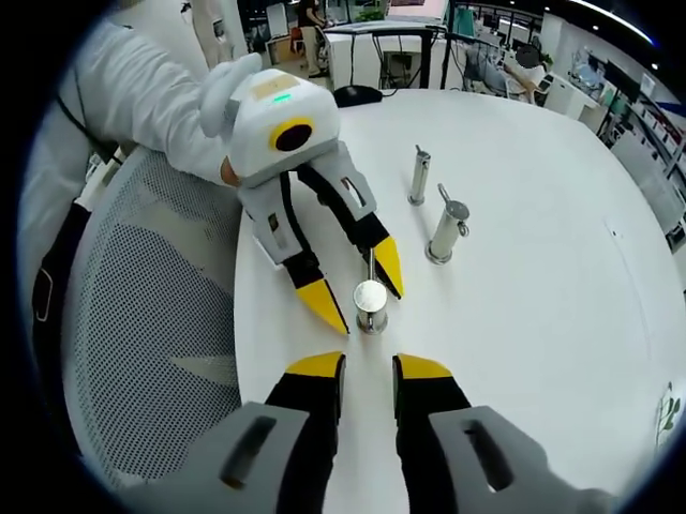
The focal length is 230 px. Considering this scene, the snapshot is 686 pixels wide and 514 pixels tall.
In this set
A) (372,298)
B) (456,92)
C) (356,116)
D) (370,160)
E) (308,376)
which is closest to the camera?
(308,376)

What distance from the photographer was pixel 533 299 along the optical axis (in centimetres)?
17.7

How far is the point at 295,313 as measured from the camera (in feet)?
0.63

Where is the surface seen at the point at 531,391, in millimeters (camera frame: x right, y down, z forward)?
(159, 124, 134)

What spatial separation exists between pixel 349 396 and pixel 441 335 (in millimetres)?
90

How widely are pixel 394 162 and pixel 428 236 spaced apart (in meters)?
0.12

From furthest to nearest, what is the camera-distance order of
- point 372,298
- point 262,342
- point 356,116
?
1. point 356,116
2. point 262,342
3. point 372,298

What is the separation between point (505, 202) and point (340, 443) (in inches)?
12.35

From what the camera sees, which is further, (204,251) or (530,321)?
(204,251)

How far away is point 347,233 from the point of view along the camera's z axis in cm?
17.2

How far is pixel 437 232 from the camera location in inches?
7.10

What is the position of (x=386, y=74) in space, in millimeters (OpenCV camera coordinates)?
(309, -2043, 1895)

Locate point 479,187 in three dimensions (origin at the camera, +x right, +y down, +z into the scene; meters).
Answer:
(0.155, -0.089, 0.251)

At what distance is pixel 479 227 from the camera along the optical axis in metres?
0.22

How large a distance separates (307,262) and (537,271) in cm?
23.5

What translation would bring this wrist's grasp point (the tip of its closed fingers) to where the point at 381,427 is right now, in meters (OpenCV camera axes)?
(0.013, 0.071, 0.014)

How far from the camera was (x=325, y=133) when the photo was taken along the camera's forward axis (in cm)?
12.2

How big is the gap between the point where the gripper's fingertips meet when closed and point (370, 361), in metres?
0.05

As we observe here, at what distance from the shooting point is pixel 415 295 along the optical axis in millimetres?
192

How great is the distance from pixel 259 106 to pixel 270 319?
17.0cm

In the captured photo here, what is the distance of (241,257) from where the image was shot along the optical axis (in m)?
0.22

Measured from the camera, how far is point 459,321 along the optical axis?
0.579 feet

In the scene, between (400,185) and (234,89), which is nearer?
(234,89)

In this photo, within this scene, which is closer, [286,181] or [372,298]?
[372,298]

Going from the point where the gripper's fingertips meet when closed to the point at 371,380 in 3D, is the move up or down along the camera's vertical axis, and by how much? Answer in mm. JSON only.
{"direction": "down", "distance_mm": 36}

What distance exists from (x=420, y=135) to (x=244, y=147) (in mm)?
298

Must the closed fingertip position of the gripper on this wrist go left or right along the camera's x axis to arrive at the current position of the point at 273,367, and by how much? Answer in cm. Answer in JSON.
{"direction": "left", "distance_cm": 7.7}
